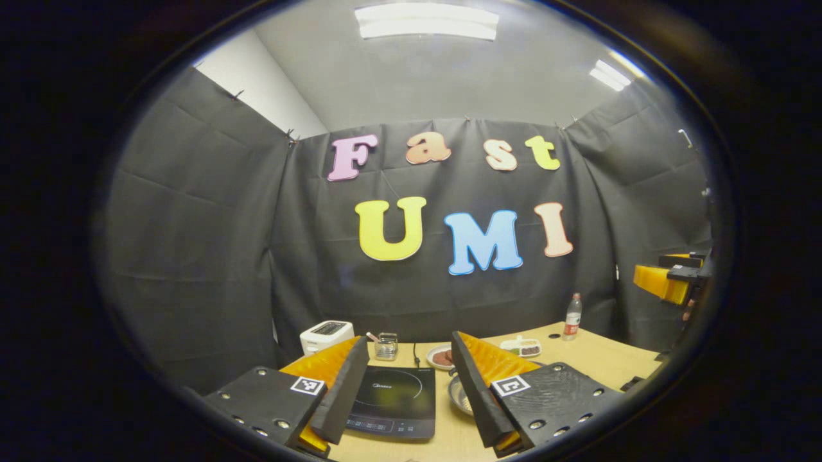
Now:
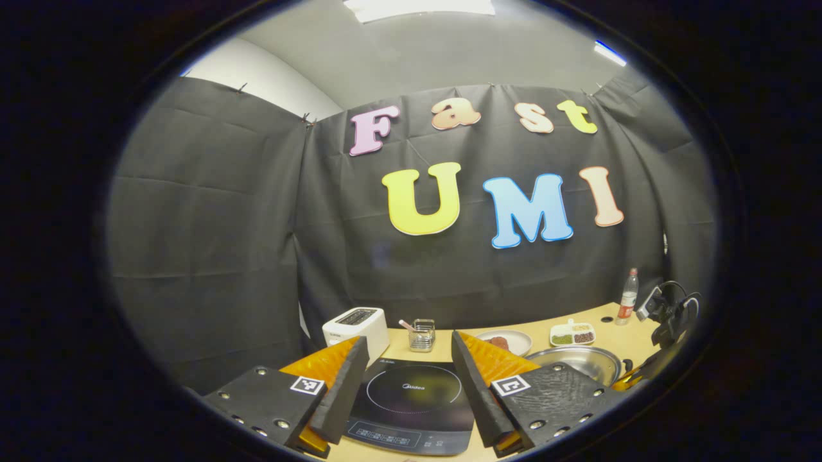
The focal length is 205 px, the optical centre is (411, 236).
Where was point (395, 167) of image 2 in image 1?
[368, 196]
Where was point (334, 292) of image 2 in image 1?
[305, 306]
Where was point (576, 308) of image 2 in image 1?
[524, 326]
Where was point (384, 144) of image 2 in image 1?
[360, 172]
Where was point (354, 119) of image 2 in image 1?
[335, 144]
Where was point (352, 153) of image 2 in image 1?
[329, 178]
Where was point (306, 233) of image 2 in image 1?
[281, 250]
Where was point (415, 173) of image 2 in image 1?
[385, 204]
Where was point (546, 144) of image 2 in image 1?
[507, 181]
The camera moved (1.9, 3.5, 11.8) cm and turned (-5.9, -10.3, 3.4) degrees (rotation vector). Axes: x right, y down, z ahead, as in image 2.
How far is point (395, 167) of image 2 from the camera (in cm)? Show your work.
Match in image 1: (368, 196)
Lens distortion: too large to triangulate
Estimated depth ≈ 93.1 cm
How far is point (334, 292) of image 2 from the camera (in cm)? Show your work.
Match in image 1: (305, 306)
Lens distortion: too large to triangulate
Estimated depth ≈ 96.1 cm
